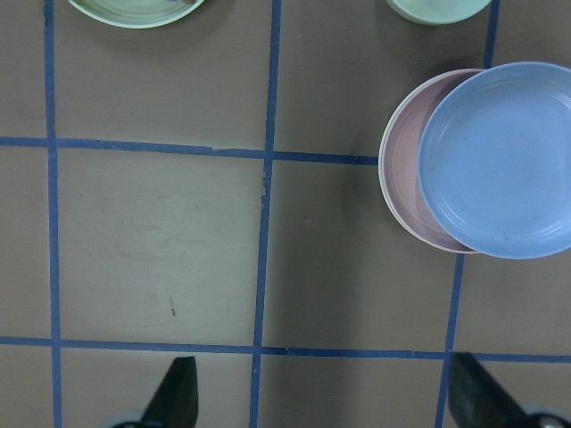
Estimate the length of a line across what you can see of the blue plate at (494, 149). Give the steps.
Actual span ~ 19.8 cm
Edges: (494, 68), (494, 255)
Span in pixels = 255 - 68 = 187 px
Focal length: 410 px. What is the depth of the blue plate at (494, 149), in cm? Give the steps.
Distance from the camera = focal length * actual span / span in pixels = 410 * 19.8 / 187 = 43.4 cm
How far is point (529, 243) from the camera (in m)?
0.463
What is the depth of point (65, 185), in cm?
46.6
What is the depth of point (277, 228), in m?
0.486
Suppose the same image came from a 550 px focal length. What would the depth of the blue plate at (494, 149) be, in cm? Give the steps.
Distance from the camera = focal length * actual span / span in pixels = 550 * 19.8 / 187 = 58.2 cm
